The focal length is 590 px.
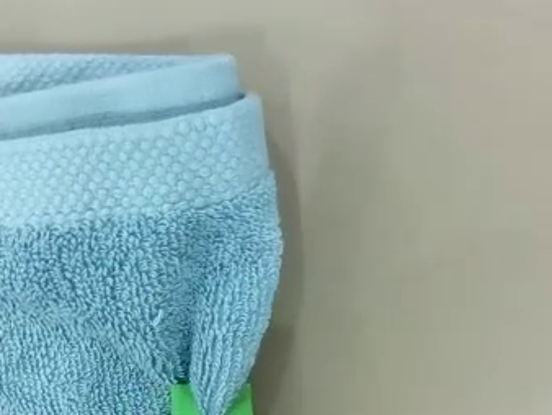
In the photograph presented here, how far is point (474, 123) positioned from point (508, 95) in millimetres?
13

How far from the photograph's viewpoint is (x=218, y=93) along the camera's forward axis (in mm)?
131

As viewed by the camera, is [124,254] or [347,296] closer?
[124,254]

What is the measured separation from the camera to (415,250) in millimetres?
152

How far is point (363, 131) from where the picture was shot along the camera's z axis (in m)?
0.152

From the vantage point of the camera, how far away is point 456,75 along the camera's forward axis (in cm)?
15.2

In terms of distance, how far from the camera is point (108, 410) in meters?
0.138

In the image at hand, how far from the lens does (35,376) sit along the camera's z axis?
0.137 metres

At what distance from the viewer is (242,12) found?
153 millimetres

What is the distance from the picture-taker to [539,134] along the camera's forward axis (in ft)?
0.496

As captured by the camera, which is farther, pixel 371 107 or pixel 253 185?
pixel 371 107

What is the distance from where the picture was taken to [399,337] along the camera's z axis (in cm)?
15.3

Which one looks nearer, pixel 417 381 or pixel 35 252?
pixel 35 252

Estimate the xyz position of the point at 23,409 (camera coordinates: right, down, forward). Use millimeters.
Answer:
(-65, 52, 138)

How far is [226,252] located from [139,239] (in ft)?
0.065

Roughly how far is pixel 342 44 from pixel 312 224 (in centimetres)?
4.8

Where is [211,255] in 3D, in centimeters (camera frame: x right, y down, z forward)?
(-1.4, 1.1, 13.3)

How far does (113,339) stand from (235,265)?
0.036 m

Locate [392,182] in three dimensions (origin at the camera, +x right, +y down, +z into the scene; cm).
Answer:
(3.0, -0.7, 15.2)

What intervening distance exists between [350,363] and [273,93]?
0.241ft

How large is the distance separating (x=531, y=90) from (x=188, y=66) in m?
0.092
